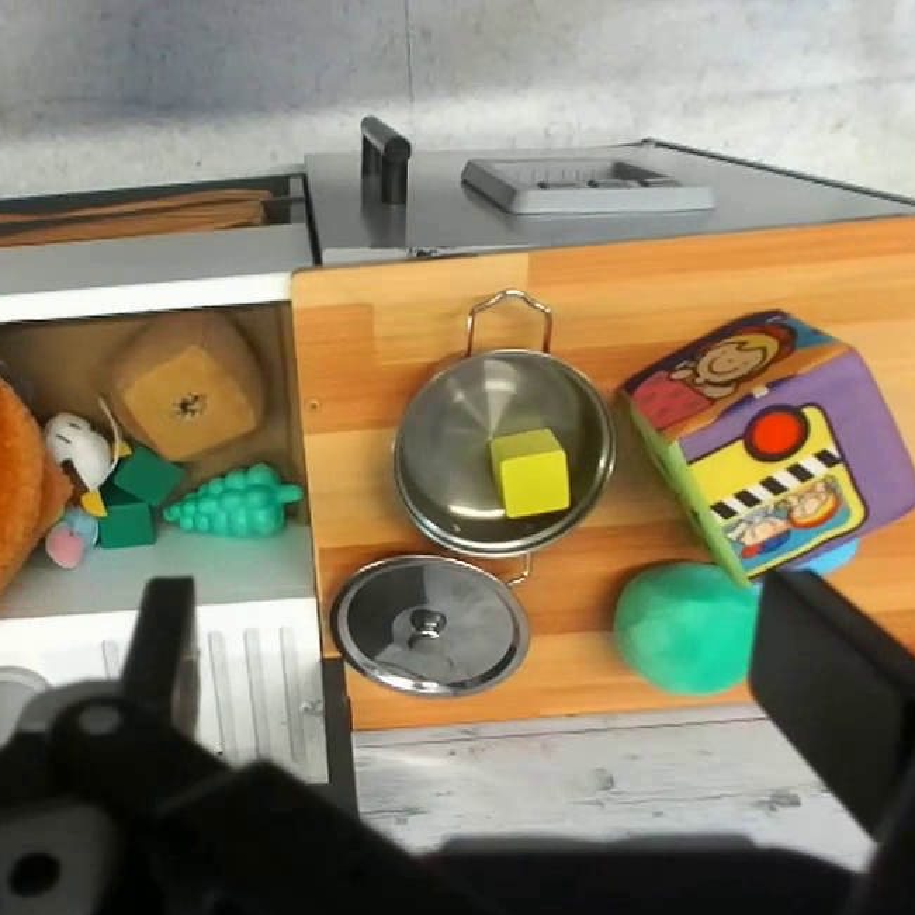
Going by the photo, to move the yellow cube @ (x=531, y=472) to where the green ball is, would you go right or left?

Right.

Is the small steel pan @ (x=454, y=422) sitting left or right of the green ball in the photo?

Left.

Picture-wise, is the green ball up or down from the small steel pan @ (x=454, y=422)?

Down.

Is the small steel pan @ (x=454, y=422) too wide to be grasped by fingers that can open only to 4 cm?

Yes.

Where is the yellow cube @ (x=531, y=472) vertically in the frame compared to the green ball, up or down?

Up.

